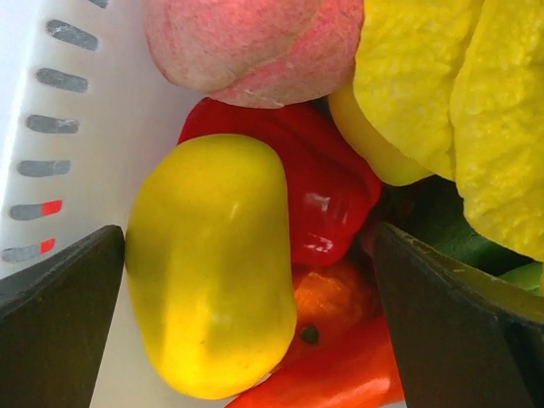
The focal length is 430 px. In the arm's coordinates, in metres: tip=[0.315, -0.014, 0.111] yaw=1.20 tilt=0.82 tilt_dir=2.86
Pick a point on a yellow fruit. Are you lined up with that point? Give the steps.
Yellow fruit: pixel (209, 270)
Where the gripper would land if lowered straight down: (246, 235)
Error right in the image ≈ -0.009 m
Error up in the image ≈ -0.005 m
Image right, in the arm's axes = (cos(yaw), sin(yaw)) = (cos(1.20), sin(1.20)) = (0.362, 0.932)
Image up, in the arm's axes = (-sin(yaw), cos(yaw)) = (-0.932, 0.362)
Move = error right · image right + error up · image up = -0.009 · (0.362, 0.932) + (-0.005) · (-0.932, 0.362) = (0.001, -0.010) m
New position = tip + move = (0.315, -0.014) + (0.001, -0.010) = (0.316, -0.024) m
Distance to move = √(0.001² + (-0.010)²) = 0.010 m
Lined up (within 0.02 m)? 0.010 < 0.02, so yes
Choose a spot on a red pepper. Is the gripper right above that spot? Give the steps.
Red pepper: pixel (331, 180)
Where the gripper would land if lowered straight down: (246, 235)
Error right in the image ≈ 0.031 m
Error up in the image ≈ 0.017 m
Image right, in the arm's axes = (cos(yaw), sin(yaw)) = (cos(1.20), sin(1.20)) = (0.362, 0.932)
Image up, in the arm's axes = (-sin(yaw), cos(yaw)) = (-0.932, 0.362)
Move = error right · image right + error up · image up = 0.031 · (0.362, 0.932) + 0.017 · (-0.932, 0.362) = (-0.005, 0.035) m
New position = tip + move = (0.315, -0.014) + (-0.005, 0.035) = (0.310, 0.021) m
Distance to move = √((-0.005)² + 0.035²) = 0.035 m
Lined up (within 0.02 m)? 0.035 ≥ 0.02, so no
